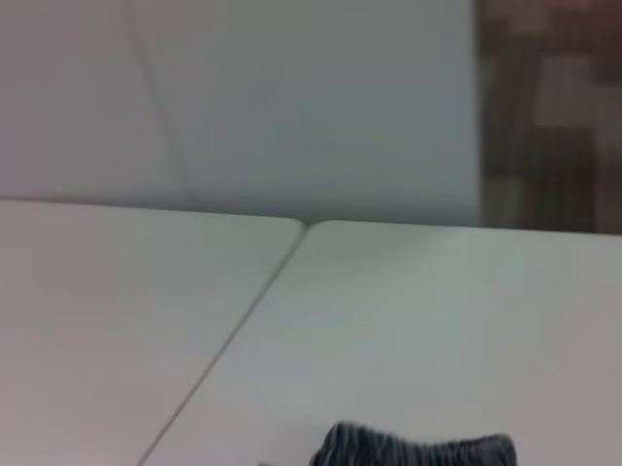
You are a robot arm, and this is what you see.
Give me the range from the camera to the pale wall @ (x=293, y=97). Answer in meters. roughly 0.668 m
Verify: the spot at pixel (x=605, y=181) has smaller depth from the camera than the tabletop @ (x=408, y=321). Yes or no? no
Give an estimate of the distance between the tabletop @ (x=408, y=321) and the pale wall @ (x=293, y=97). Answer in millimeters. roughly 287 mm
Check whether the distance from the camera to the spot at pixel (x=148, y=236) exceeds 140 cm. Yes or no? no
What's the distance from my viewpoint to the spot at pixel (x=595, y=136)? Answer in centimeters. roughly 204.0 cm
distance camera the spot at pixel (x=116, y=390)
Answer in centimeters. roughly 53.3 cm
